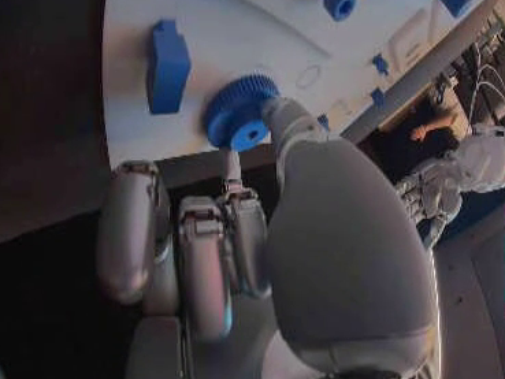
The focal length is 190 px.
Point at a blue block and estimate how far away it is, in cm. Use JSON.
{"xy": [164, 66], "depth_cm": 5.2}
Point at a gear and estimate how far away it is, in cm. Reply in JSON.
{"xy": [237, 115], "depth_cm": 11.8}
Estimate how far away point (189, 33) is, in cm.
7.0
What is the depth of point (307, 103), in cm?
19.5
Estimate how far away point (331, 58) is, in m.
0.14
